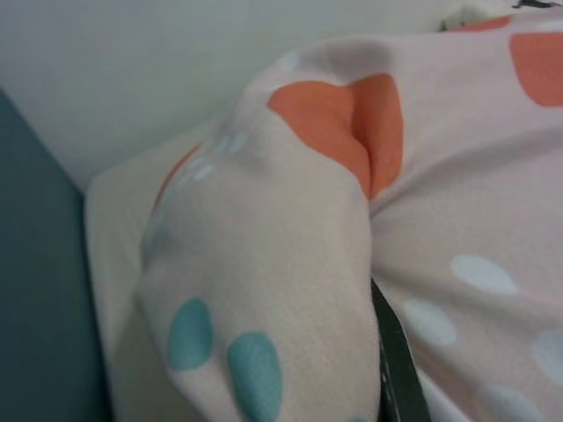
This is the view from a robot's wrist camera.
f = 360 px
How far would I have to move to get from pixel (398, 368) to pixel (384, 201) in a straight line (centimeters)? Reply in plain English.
The distance from pixel (398, 368) to pixel (384, 201) is 4.7cm.
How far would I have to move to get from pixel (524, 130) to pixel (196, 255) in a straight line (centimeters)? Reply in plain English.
The distance from pixel (524, 130) to pixel (196, 255) is 10.0cm.
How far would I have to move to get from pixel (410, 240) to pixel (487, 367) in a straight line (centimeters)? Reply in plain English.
The distance from pixel (410, 240) to pixel (487, 367) is 3.4cm.
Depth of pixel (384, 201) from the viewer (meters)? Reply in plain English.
In this image, the depth of pixel (384, 201) is roughly 0.099m.
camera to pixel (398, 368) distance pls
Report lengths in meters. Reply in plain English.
In this image, the depth of pixel (398, 368) is roughly 0.064m.
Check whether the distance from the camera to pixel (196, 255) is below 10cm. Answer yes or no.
yes
